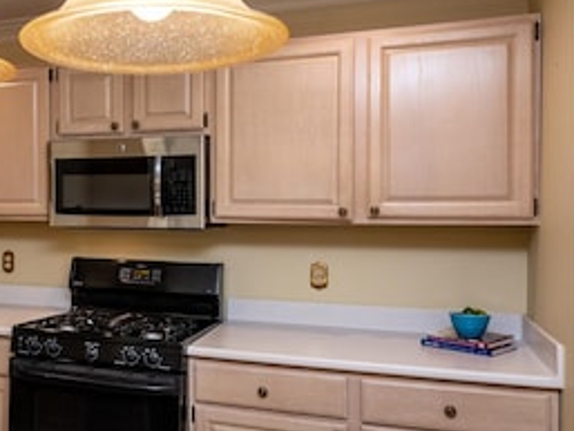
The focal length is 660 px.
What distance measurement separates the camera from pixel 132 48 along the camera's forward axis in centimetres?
102

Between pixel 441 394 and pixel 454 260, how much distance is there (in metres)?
0.75

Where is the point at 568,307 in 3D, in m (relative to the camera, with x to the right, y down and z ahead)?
(0.78, 0.27, 2.16)

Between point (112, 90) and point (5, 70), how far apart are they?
5.82ft

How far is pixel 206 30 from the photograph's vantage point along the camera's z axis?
0.97 metres

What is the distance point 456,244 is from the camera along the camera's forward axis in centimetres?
287

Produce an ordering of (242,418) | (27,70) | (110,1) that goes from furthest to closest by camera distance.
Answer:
(27,70) > (242,418) > (110,1)

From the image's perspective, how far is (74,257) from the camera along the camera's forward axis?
3130 mm

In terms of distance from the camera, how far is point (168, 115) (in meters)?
2.76

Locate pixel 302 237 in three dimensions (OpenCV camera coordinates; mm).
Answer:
(47, 99, 2975)

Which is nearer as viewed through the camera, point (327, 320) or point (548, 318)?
point (548, 318)

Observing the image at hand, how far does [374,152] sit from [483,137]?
36 cm

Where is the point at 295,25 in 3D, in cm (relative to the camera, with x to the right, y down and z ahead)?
(2, -84, 303)

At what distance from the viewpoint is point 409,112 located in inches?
102

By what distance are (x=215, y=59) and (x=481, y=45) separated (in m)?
1.70

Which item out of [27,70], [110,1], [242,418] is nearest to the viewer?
[110,1]

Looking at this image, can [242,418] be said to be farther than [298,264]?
No

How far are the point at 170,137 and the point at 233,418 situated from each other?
45.8 inches

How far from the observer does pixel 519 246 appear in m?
2.85

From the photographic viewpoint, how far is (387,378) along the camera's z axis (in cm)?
229

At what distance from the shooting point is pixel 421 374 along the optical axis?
88.5 inches

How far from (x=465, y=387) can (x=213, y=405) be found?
827mm

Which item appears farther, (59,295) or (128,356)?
(59,295)
